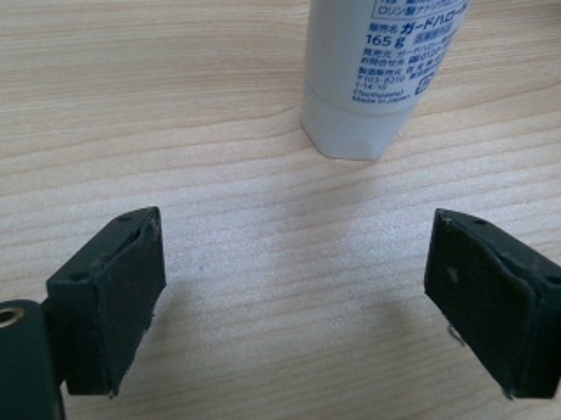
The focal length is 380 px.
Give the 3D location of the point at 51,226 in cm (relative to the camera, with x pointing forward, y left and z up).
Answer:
(11.6, 7.2, -0.5)

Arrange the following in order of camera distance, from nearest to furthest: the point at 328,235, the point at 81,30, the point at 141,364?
the point at 141,364
the point at 328,235
the point at 81,30

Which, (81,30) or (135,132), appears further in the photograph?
(81,30)

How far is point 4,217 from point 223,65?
0.098 meters

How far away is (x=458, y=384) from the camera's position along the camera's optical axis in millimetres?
105

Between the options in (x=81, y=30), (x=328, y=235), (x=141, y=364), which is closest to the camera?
(x=141, y=364)

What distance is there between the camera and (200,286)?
11.1cm

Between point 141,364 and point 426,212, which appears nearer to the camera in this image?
point 141,364

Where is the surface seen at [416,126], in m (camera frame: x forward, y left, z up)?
(0.147, -0.051, 0.032)

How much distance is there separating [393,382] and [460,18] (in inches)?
3.73

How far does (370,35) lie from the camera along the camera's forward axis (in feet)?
0.296

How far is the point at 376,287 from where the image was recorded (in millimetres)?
115

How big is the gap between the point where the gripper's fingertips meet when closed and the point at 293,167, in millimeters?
30

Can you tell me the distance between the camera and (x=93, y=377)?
2.56 inches

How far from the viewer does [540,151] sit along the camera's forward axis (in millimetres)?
145

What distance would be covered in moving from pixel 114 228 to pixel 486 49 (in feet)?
0.566

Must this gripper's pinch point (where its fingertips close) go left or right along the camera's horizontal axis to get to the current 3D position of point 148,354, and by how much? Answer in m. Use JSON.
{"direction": "left", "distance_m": 0.039}

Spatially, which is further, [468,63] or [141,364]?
[468,63]

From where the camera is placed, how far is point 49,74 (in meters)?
0.147

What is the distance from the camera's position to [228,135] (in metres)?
0.138

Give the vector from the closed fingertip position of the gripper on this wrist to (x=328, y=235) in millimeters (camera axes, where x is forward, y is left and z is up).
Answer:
(8, -12, -1)

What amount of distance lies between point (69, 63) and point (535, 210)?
0.183 meters

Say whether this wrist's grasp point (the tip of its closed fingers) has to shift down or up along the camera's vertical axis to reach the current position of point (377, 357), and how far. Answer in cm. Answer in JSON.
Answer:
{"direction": "down", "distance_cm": 3.3}

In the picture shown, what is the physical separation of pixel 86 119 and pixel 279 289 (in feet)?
0.311

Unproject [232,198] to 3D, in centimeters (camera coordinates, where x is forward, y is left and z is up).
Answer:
(12.6, 1.6, 0.4)

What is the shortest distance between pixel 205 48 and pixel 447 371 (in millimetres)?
147

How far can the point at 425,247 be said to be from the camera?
0.123m
